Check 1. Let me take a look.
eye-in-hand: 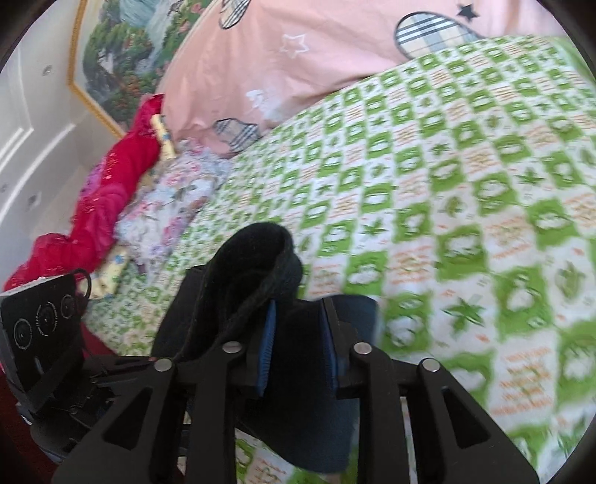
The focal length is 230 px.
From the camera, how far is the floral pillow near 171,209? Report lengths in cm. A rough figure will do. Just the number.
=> 62
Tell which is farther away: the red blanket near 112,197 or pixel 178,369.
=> red blanket near 112,197
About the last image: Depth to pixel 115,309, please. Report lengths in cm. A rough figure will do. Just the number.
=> 58
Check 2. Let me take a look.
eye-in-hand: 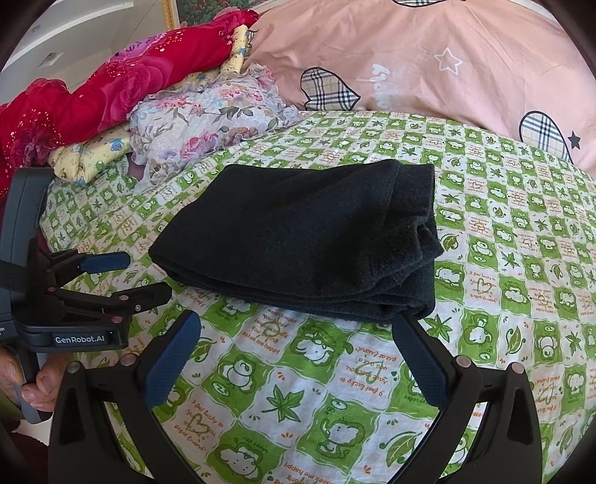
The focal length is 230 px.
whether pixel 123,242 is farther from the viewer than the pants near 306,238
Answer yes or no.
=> Yes.
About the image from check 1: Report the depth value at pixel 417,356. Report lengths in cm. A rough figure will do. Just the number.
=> 11
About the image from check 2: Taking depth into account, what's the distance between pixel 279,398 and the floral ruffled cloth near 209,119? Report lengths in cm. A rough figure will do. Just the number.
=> 56
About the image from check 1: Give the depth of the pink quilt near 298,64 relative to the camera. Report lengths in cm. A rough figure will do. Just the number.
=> 37
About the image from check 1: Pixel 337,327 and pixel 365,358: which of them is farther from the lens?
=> pixel 337,327
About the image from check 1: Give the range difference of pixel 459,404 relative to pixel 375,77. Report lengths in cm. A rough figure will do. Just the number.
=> -27
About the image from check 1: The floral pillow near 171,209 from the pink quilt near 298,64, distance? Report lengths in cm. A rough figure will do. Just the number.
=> 53
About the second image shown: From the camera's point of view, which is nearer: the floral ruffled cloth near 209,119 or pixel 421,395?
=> pixel 421,395
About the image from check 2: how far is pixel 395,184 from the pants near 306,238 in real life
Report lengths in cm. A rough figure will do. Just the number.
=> 8
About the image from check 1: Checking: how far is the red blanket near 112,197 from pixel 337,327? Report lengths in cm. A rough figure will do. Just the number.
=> 75
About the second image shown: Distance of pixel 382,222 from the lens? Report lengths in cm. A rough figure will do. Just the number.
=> 15
